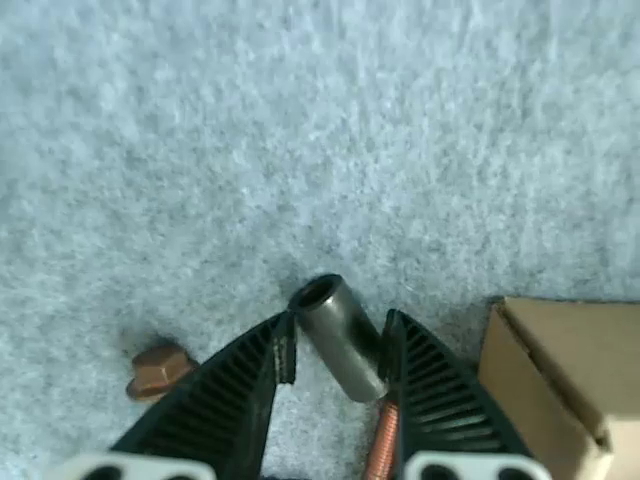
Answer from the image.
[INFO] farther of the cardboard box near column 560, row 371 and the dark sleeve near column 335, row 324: the dark sleeve
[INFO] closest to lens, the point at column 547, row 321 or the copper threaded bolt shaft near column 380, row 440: the point at column 547, row 321
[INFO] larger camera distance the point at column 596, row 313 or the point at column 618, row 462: the point at column 596, row 313
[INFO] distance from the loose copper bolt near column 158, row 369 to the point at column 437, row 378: 2.9 inches
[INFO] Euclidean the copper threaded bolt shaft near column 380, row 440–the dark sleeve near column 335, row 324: 2.0 inches
